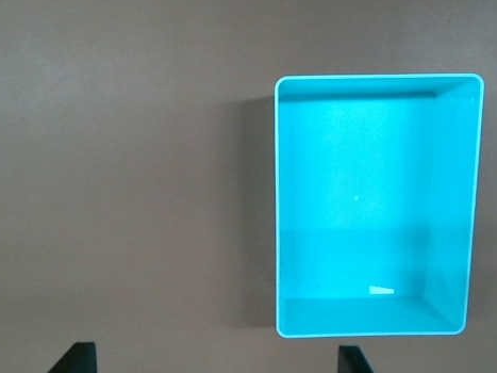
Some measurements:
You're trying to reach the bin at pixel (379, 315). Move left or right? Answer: right
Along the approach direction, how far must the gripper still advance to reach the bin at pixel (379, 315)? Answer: about 37.6 centimeters
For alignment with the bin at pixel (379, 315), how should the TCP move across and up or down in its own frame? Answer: 19.1 centimeters right / 13.6 centimeters down
